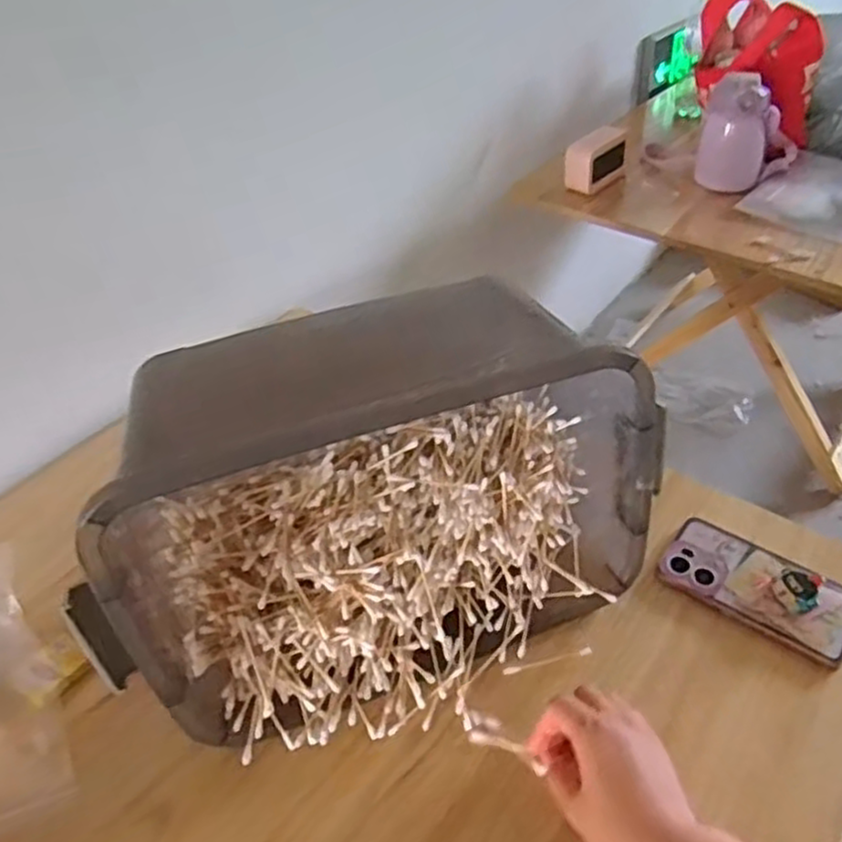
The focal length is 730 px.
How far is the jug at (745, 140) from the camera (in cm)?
123.1
